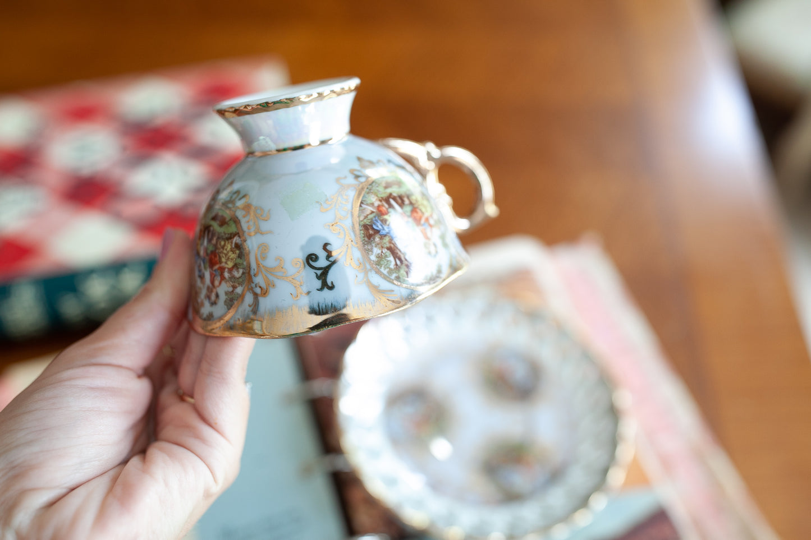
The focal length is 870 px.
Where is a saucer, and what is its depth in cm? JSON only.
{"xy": [482, 421], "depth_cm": 38.7}
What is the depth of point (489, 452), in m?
0.376
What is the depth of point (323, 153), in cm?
28.1
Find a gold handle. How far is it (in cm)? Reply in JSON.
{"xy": [438, 190], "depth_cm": 31.9}
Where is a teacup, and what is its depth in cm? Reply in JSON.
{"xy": [324, 218], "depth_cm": 26.8}
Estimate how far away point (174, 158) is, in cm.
51.5
